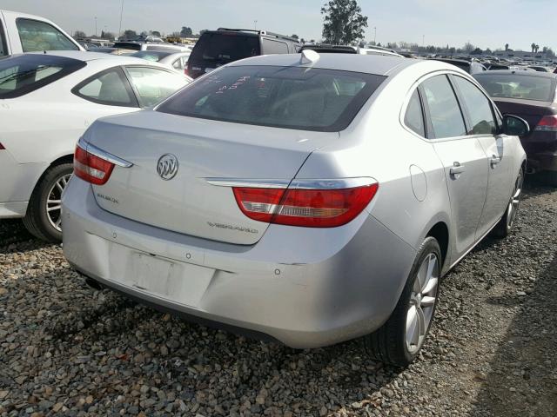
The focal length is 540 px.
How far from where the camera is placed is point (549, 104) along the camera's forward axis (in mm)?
7039

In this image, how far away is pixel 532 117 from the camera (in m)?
6.91

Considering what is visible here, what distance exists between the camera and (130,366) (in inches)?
107

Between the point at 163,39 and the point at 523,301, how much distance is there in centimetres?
4256

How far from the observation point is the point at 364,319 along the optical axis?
2355mm

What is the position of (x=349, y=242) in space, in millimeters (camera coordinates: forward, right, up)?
(2168, 285, -138)

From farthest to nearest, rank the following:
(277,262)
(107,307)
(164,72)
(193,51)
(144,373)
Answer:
(193,51)
(164,72)
(107,307)
(144,373)
(277,262)

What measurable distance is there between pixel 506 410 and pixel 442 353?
0.53 metres

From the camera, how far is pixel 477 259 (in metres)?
4.66

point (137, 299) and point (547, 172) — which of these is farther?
point (547, 172)

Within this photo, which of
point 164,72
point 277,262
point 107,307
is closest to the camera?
point 277,262

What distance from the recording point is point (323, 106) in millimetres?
2760

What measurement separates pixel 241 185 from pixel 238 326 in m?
0.60

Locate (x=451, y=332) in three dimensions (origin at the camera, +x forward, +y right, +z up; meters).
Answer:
(3.37, 1.08, -0.78)

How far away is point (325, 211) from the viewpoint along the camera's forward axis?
2.14 meters

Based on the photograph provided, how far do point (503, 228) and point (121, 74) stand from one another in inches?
150

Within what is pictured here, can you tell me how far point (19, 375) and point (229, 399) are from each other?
1.03 m

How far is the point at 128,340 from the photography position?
9.70 ft

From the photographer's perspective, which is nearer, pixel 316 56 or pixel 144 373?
pixel 144 373

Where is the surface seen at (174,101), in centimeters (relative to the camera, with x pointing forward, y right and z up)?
(316, -61, 63)

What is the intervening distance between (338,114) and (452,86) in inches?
52.2

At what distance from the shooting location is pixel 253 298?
2191 mm
